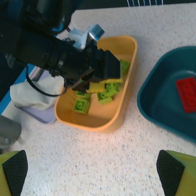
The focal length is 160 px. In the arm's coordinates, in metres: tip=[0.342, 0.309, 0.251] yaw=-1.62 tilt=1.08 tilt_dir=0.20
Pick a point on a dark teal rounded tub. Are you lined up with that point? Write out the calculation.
Dark teal rounded tub: at (150, 96)
Spot straight below the gripper: (151, 186)
Error right in the image ≈ 0.035 m
Error up in the image ≈ 0.162 m
Image right, in the arm's axes = (cos(yaw), sin(yaw)) = (cos(-1.62), sin(-1.62)) = (-0.049, -0.999)
Image up, in the arm's axes = (-sin(yaw), cos(yaw)) = (0.999, -0.049)
Move = error right × image right + error up × image up = 0.035 × (-0.049, -0.999) + 0.162 × (0.999, -0.049) = (0.160, -0.043) m
Target = tip + move = (0.342, 0.309) + (0.160, -0.043) = (0.502, 0.266) m
Distance to move = √(0.160² + (-0.043)²) = 0.166 m
Lined up (within 0.02 m)? 0.166 ≥ 0.02, so no
